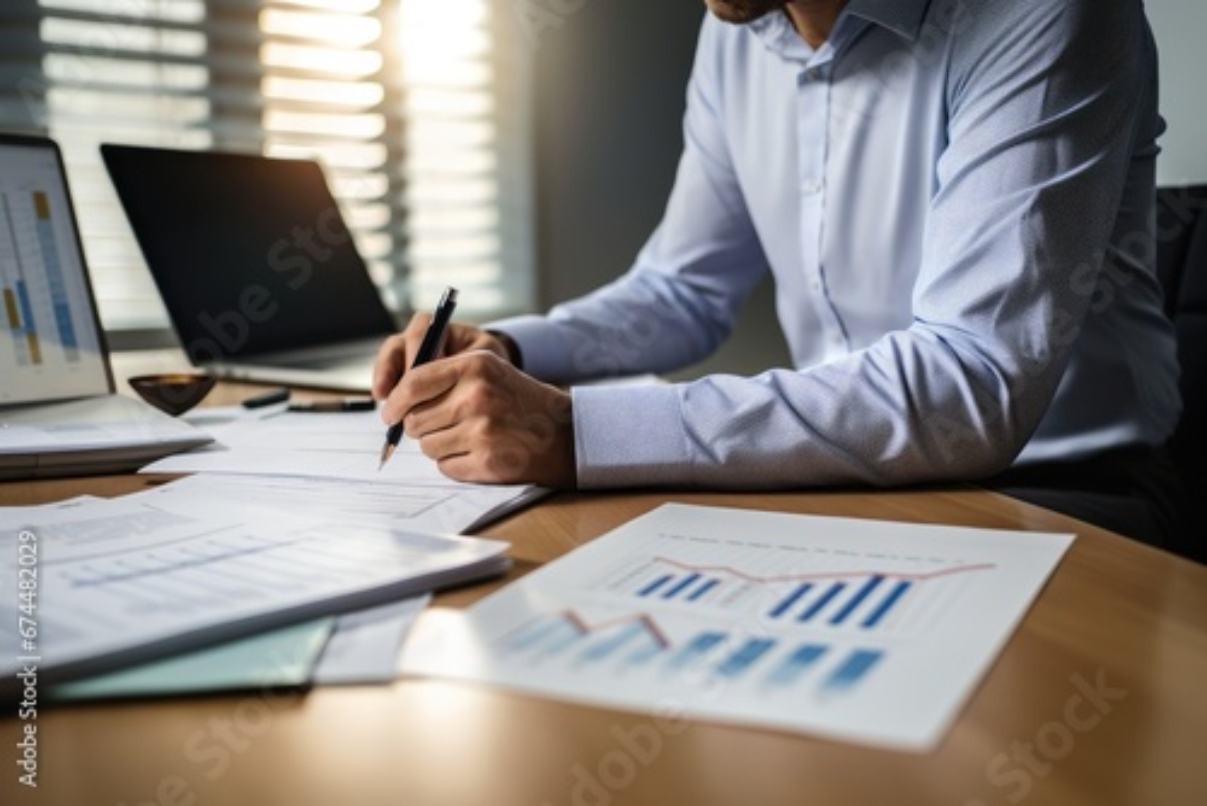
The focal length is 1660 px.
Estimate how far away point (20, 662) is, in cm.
63.8
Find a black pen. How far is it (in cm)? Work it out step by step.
Position in the image: (423, 358)
Opposite edges: (380, 469), (452, 288)
Span in the image = √((452 - 380)² + (469 - 288)²) = 195 px
True span ≈ 11.4 cm
Distance = focal length × true span / span in the image = 1660 × 11.4 / 195 = 97.0 cm
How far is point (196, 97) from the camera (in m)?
1.732
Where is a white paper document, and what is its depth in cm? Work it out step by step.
Position in the image: (759, 621)
Opposite edges: (411, 635), (1024, 611)
Span in the image = √((1024 - 411)² + (635 - 611)²) = 613 px
True span ≈ 25.4 cm
Distance = focal length × true span / span in the image = 1660 × 25.4 / 613 = 68.8 cm
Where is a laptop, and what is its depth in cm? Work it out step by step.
Position in the image: (254, 264)
Opposite edges: (102, 145), (370, 375)
Span in the image = √((370 - 102)² + (375 - 145)²) = 353 px
True span ≈ 30.7 cm
Distance = focal length × true span / span in the image = 1660 × 30.7 / 353 = 144.4 cm
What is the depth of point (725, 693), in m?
0.632
